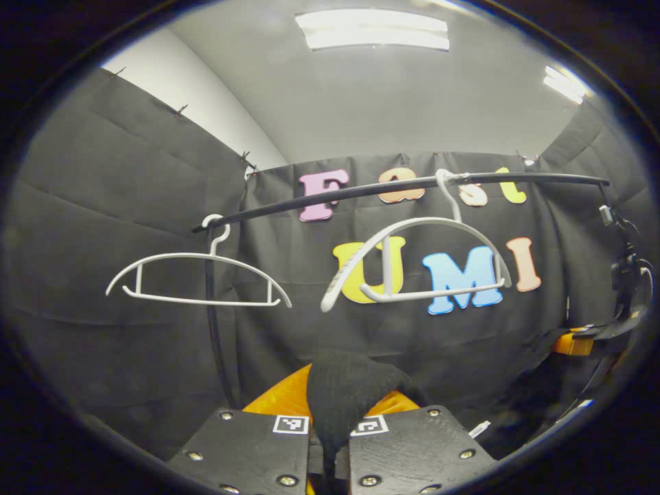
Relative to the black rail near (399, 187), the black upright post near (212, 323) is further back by 7.8 centimetres.
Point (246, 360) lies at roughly 82.4 centimetres from the camera.
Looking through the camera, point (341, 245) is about 106.3 centimetres away.
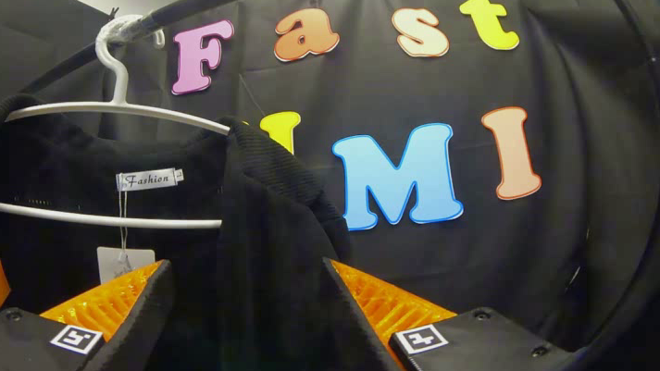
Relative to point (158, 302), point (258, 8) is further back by 82.2 centimetres.
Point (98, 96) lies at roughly 85.6 centimetres from the camera.
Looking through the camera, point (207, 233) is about 21.8 centimetres away.
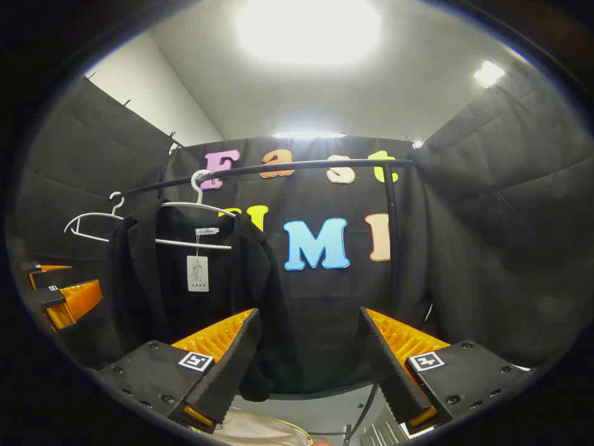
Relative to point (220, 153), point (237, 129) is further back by 147.1 centimetres.
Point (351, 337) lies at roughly 86.0 centimetres from the camera.
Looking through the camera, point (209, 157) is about 124.8 centimetres away.
